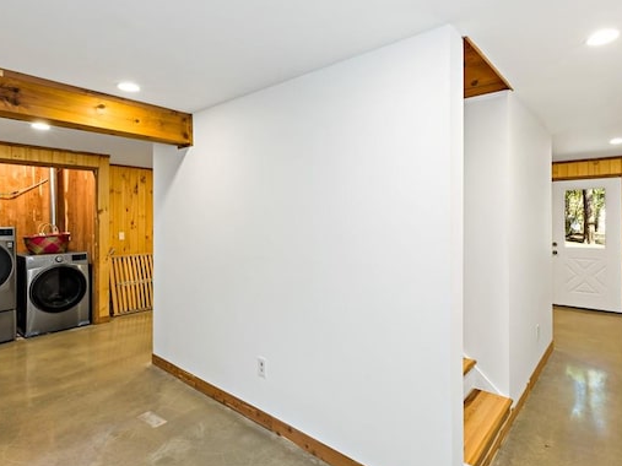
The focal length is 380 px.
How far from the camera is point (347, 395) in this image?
6.96 feet

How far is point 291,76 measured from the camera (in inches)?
91.0

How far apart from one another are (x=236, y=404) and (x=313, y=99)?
2178 mm

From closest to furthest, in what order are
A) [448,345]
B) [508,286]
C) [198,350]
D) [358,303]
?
1. [448,345]
2. [358,303]
3. [508,286]
4. [198,350]

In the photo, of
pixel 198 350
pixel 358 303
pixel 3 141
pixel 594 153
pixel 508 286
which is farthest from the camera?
pixel 594 153

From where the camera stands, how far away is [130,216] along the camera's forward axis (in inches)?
237

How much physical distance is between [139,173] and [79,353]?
10.1 feet

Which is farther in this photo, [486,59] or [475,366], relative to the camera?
[475,366]

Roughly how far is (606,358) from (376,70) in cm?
376

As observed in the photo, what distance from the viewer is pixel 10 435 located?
2.43m

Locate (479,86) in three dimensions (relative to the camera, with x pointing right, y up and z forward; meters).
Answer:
(1.09, 0.96, 2.51)

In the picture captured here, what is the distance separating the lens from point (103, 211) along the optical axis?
16.6 ft

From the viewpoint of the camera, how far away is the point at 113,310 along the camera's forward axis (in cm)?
548

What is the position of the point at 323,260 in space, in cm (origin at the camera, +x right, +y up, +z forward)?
(7, -16, 222)

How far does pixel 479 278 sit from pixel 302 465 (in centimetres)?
166

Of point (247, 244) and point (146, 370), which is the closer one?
point (247, 244)

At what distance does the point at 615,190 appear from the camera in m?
5.59

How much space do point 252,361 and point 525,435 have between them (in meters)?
1.84

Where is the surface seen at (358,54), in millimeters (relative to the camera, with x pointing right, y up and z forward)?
(249, 936, 2006)

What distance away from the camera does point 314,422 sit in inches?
90.2

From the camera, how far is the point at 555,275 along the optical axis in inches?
239

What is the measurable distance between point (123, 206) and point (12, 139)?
6.53 ft

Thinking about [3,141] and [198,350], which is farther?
[3,141]
